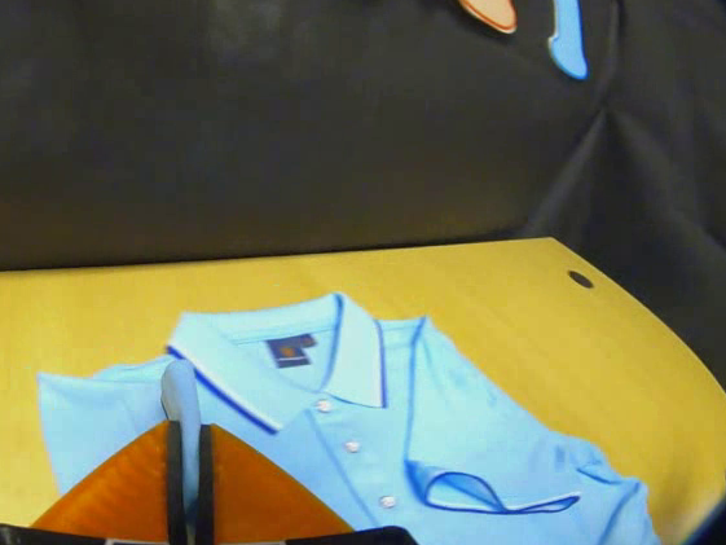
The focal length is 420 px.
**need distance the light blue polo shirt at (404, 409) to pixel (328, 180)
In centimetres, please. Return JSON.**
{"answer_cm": 22.4}

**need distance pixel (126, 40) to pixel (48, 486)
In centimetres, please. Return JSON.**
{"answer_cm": 30.1}

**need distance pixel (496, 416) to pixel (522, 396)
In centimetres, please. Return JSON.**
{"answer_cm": 5.4}

